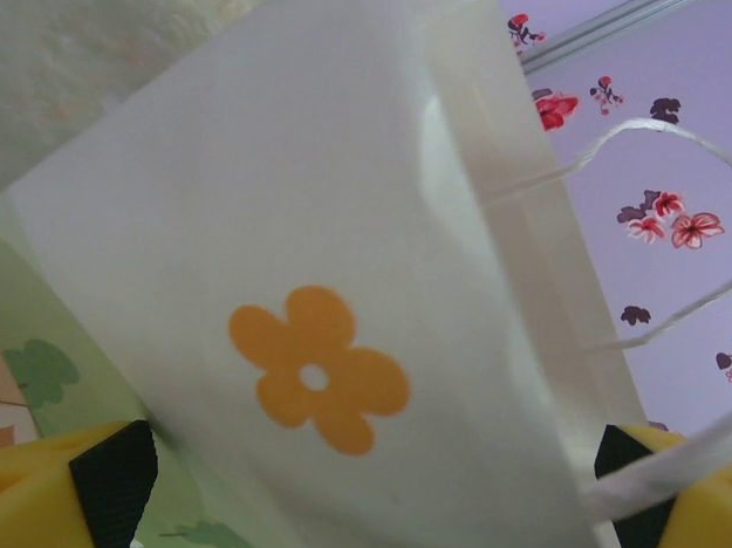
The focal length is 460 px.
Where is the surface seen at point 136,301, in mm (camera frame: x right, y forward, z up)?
(-39, 78, -5)

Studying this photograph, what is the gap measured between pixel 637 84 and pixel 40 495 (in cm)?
94.5

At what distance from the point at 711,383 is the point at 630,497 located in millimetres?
788

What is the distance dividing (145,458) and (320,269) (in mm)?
60

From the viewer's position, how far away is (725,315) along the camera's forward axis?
2.263 ft

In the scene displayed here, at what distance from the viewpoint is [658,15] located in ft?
2.517

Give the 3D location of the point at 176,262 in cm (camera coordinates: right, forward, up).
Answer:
(-3.0, 7.3, 0.2)

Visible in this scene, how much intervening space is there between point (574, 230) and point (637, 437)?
0.099 m

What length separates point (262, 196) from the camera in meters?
0.066

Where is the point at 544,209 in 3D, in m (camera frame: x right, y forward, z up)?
(0.063, 0.162, 0.023)

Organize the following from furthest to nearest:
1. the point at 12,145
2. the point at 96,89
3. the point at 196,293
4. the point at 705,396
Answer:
the point at 705,396 → the point at 96,89 → the point at 12,145 → the point at 196,293

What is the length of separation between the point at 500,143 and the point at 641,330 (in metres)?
0.730

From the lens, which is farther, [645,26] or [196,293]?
[645,26]

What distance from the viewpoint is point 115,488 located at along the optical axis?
0.270 ft

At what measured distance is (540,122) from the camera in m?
0.148

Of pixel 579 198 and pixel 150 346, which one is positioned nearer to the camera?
pixel 150 346

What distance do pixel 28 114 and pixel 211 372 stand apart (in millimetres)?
288

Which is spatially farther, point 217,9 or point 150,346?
point 217,9

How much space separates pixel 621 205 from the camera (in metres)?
0.774

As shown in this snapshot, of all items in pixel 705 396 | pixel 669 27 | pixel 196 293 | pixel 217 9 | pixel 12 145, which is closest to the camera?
pixel 196 293

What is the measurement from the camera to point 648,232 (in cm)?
75.1

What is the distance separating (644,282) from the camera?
0.748 meters

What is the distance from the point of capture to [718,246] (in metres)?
0.701
